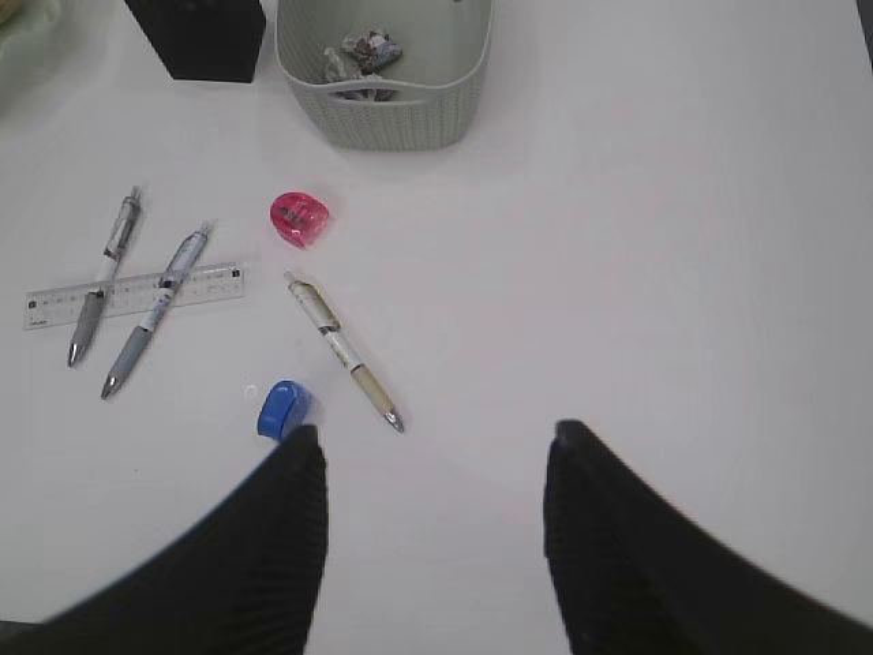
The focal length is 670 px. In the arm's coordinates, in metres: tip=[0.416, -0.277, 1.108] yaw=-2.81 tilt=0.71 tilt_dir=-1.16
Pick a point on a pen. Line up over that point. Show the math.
Pen: at (188, 251)
Spot straight below the gripper: (456, 481)
Offset right in the image ≈ -0.199 m
Offset up in the image ≈ 0.171 m
Image right, in the arm's axes = (cos(yaw), sin(yaw)) = (cos(-2.81), sin(-2.81)) = (-0.946, -0.326)
Image up, in the arm's axes = (-sin(yaw), cos(yaw)) = (0.326, -0.946)
Move = offset right × image right + offset up × image up = -0.199 × (-0.946, -0.326) + 0.171 × (0.326, -0.946) = (0.244, -0.097) m
Target = tip + move = (0.416, -0.277) + (0.244, -0.097) = (0.660, -0.374) m
Length of the move = √(0.244² + (-0.097)²) = 0.263 m
Lined up already (within 0.02 m)? 0.263 ≥ 0.02, so no
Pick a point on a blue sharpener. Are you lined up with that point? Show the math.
Blue sharpener: at (287, 405)
Spot straight below the gripper: (456, 481)
Offset right in the image ≈ -0.108 m
Offset up in the image ≈ 0.048 m
Image right, in the arm's axes = (cos(yaw), sin(yaw)) = (cos(-2.81), sin(-2.81)) = (-0.946, -0.326)
Image up, in the arm's axes = (-sin(yaw), cos(yaw)) = (0.326, -0.946)
Move = offset right × image right + offset up × image up = -0.108 × (-0.946, -0.326) + 0.048 × (0.326, -0.946) = (0.118, -0.010) m
Target = tip + move = (0.416, -0.277) + (0.118, -0.010) = (0.534, -0.287) m
Length of the move = √(0.118² + (-0.010)²) = 0.118 m
Lined up (within 0.02 m)? 0.118 ≥ 0.02, so no
